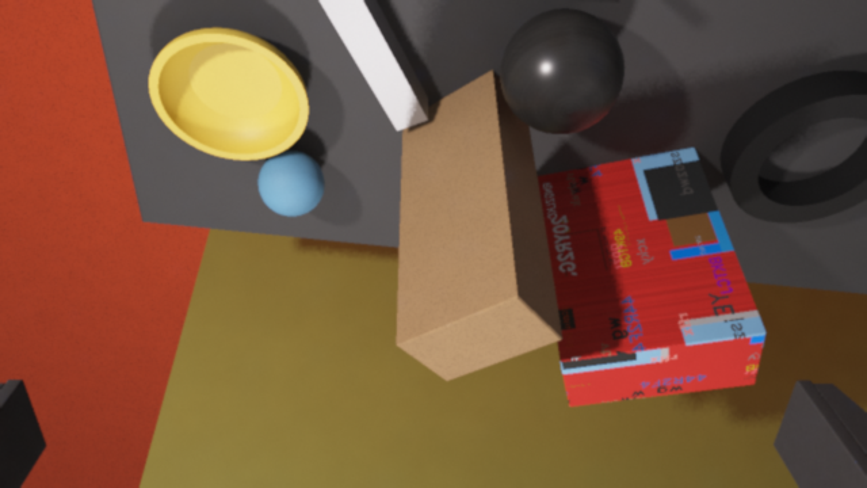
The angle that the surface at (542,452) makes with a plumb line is 0 degrees.
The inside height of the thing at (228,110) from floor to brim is 2 centimetres.
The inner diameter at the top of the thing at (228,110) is 8 centimetres.
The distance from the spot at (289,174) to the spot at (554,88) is 18 centimetres.
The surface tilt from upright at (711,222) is 0 degrees.
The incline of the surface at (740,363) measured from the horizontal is 0 degrees.
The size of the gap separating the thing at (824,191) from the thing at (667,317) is 2 centimetres.
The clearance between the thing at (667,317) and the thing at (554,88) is 7 centimetres.
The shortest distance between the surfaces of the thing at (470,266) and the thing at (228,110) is 6 centimetres.
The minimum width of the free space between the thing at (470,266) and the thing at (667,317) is 5 centimetres.
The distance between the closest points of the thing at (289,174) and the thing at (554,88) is 13 centimetres.
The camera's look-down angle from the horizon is 41 degrees.
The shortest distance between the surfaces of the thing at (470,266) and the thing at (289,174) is 6 centimetres.
